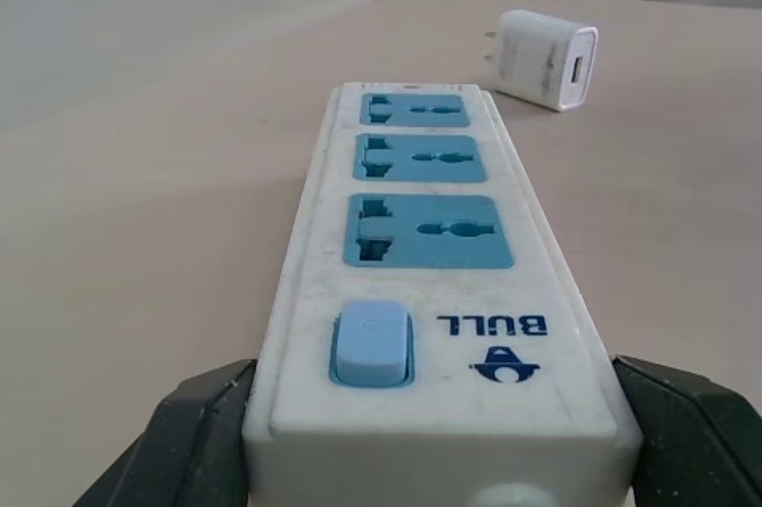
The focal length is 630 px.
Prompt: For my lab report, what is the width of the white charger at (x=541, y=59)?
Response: 5 cm.

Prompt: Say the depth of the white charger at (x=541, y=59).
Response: 30 cm.

